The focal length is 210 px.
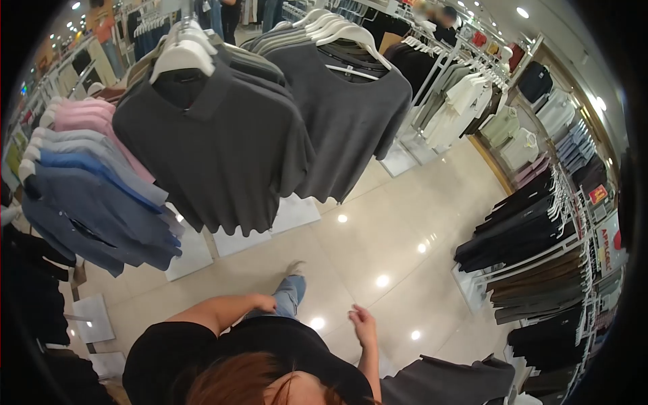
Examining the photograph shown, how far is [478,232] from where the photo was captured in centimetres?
166.2

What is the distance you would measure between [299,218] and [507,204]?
2531mm

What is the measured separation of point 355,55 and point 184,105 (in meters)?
0.47

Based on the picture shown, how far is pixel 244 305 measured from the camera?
1.308 feet

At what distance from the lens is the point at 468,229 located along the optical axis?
1807 mm

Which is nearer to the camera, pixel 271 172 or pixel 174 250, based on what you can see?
pixel 271 172

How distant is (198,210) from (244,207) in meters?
0.18

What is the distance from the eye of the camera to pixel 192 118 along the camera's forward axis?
0.31 meters

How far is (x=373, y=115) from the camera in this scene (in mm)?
627

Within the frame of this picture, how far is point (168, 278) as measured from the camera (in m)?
1.12

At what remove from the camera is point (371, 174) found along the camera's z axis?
6.207 feet

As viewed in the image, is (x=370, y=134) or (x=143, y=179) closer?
(x=143, y=179)

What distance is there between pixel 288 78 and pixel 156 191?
488 mm

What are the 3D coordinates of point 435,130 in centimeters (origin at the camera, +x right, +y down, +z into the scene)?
(87.7, -51.6, 129.6)

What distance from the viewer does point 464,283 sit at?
1399 millimetres

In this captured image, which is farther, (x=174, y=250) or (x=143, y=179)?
(x=174, y=250)

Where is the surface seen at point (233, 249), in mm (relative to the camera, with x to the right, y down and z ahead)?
(-584, 349, 1336)

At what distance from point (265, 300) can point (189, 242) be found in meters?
0.88

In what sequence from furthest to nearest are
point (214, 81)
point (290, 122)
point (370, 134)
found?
point (370, 134) → point (290, 122) → point (214, 81)

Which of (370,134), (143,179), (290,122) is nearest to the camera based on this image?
(290,122)

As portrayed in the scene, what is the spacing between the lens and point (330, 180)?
3.027 feet

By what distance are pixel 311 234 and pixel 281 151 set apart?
1.13 meters

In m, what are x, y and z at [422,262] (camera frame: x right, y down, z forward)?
(0.909, 0.546, 1.572)
